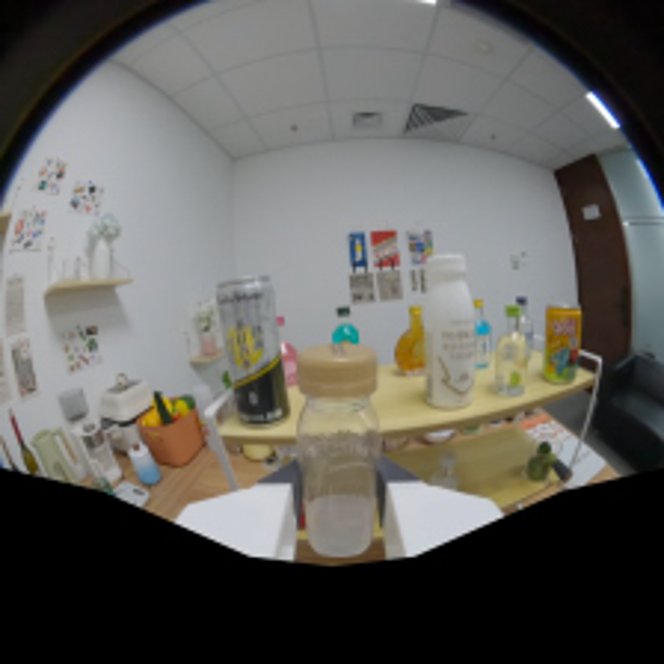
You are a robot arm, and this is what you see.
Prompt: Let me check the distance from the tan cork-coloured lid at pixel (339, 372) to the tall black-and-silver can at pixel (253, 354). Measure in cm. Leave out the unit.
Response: 14.7

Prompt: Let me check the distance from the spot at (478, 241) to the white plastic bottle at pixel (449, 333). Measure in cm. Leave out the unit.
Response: 218.8

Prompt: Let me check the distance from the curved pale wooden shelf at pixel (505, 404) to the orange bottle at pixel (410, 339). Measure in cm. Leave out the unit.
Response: 15.5

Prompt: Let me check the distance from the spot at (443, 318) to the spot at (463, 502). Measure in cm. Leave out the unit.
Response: 17.6

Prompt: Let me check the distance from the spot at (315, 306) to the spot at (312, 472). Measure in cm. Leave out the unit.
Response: 197.6

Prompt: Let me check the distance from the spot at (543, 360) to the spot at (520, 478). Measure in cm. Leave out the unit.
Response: 19.4

